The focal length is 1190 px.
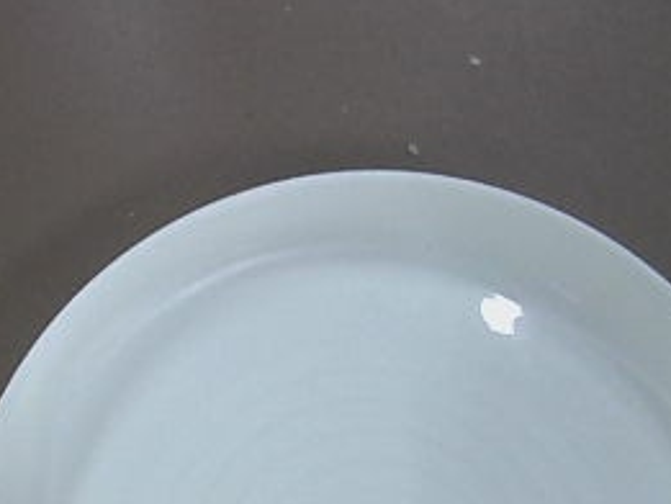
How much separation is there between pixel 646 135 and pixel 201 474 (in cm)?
13.6

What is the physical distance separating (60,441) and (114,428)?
1.2 centimetres

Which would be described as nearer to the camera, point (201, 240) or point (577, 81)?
point (201, 240)

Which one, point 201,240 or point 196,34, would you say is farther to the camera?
point 196,34

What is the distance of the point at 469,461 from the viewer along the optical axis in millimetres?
270

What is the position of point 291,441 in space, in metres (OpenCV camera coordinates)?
(-0.009, 0.042, 0.263)

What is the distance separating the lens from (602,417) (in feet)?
0.912

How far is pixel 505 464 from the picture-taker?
0.272 metres

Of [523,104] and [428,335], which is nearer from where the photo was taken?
[428,335]

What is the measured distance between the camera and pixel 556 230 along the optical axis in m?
0.273

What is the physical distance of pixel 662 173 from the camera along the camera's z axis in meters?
0.303

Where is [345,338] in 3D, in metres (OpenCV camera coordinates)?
(0.002, 0.019, 0.271)

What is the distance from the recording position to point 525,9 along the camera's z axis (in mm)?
306

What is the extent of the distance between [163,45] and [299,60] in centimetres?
3.2

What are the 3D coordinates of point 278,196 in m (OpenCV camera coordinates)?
(-0.012, -0.012, 0.261)

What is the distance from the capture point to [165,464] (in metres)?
0.255

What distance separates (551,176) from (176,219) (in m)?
0.090

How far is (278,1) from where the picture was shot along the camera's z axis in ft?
0.960

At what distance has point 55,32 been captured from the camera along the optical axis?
0.915 ft

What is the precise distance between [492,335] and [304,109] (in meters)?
0.068

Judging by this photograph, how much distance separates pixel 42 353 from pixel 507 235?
4.16 inches
